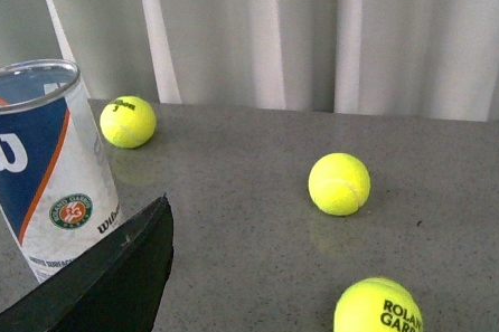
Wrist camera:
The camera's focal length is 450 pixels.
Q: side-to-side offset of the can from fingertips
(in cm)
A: Left 18.8 centimeters.
